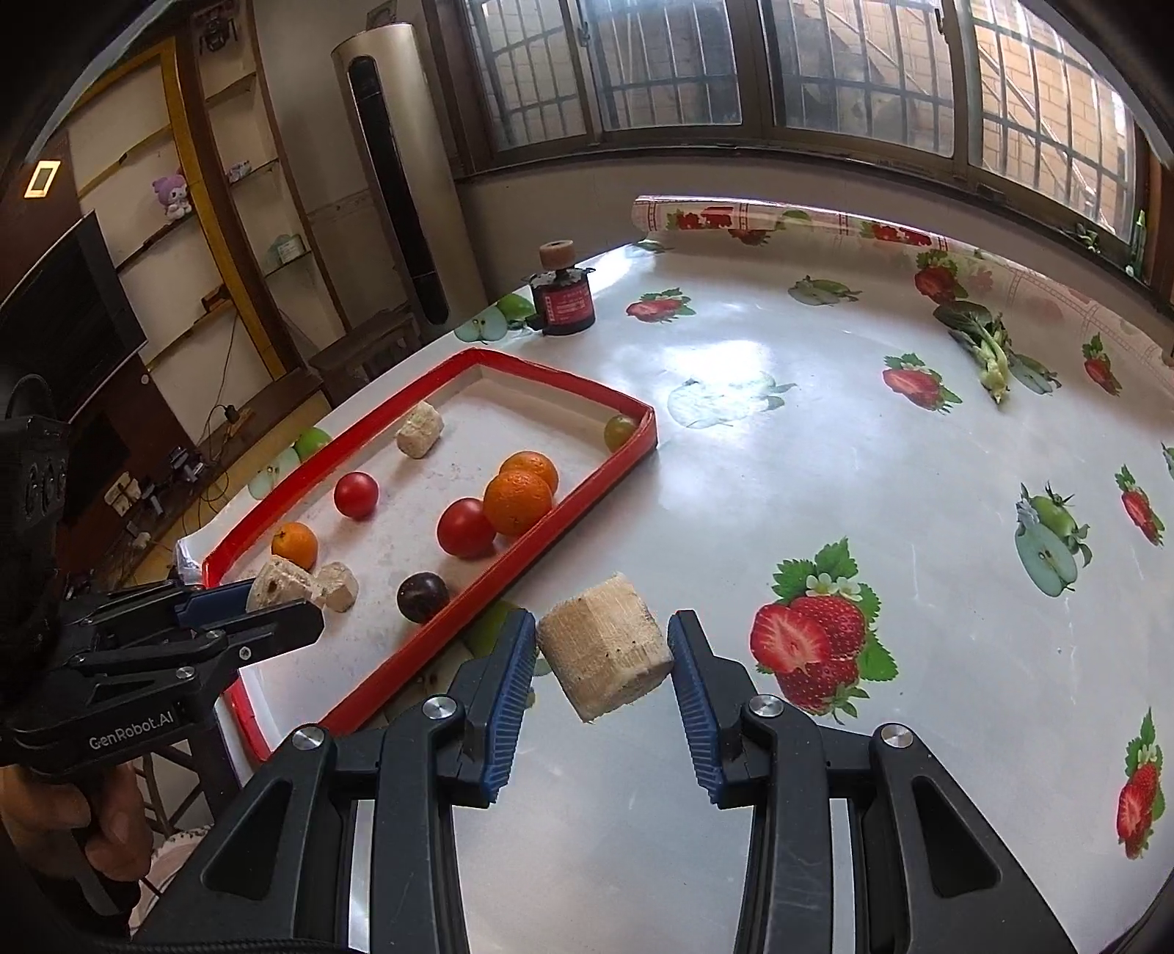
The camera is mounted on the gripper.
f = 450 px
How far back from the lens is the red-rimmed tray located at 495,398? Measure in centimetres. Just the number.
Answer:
35.8
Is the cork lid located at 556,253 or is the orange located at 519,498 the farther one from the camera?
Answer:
cork lid
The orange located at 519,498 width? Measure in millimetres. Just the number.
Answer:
35
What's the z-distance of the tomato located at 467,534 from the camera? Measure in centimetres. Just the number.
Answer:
23.4
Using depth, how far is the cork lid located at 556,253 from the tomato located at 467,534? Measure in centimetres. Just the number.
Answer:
28.5
